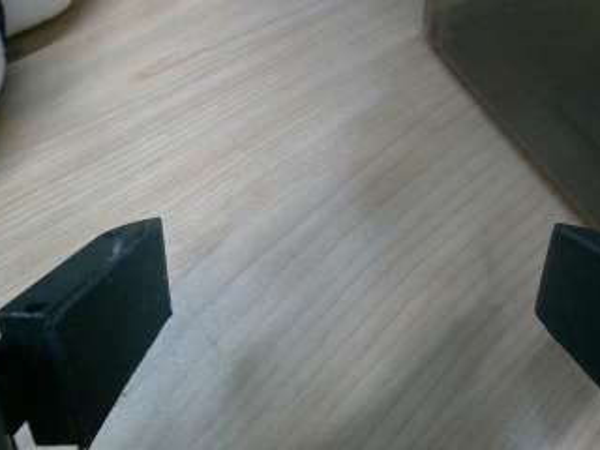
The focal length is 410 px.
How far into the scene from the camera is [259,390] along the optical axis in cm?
11.8

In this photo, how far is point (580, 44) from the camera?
0.574ft

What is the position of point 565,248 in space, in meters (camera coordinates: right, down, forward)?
(0.056, 0.005, 0.083)

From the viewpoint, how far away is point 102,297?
72 mm

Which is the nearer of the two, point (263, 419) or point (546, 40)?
point (263, 419)

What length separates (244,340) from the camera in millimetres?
125

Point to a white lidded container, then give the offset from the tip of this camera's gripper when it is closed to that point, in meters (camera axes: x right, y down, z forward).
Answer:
(593, 92), offset (0.106, -0.062, 0.048)

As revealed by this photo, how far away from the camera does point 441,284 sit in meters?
0.13

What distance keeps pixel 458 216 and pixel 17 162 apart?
0.17m

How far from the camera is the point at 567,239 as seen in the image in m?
0.08

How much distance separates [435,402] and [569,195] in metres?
0.09

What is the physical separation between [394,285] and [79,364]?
0.301ft

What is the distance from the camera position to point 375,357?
0.394 feet

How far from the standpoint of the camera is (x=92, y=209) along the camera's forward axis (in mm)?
152

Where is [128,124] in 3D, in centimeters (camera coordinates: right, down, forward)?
(-7.1, -4.1, 17.0)

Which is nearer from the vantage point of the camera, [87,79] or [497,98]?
[497,98]

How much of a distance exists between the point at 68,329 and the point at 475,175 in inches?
5.32

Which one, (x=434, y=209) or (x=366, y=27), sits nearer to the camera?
(x=434, y=209)
